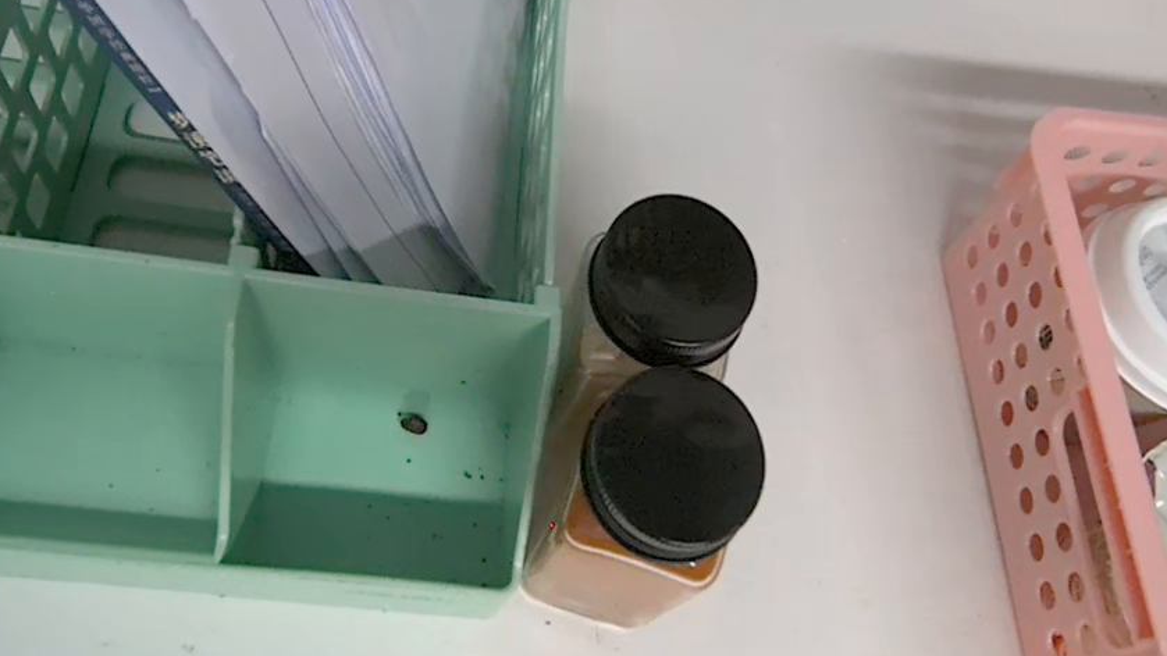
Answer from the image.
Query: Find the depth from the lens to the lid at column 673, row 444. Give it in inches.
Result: Roughly 8.8 inches
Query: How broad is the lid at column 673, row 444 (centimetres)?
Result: Roughly 4.2 centimetres
